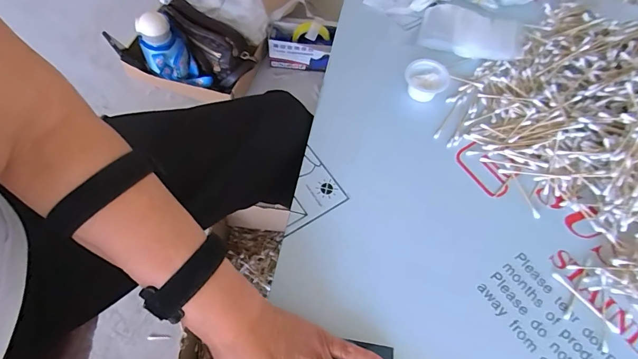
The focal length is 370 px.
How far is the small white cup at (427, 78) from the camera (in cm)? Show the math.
Opposite edges: (404, 78), (450, 78)
Real size ≈ 5.8 cm
Apparent size = 450 − 404 = 46 px
Depth = focal length × real size / apparent size = 370 × 5.8 / 46 = 46.7 cm
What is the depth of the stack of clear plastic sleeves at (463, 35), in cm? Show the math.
Opposite edges: (421, 21), (521, 48)
Real size ≈ 14.2 cm
Apparent size = √((521 − 421)² + (48 − 21)²) = 104 px
Depth = focal length × real size / apparent size = 370 × 14.2 / 104 = 50.5 cm
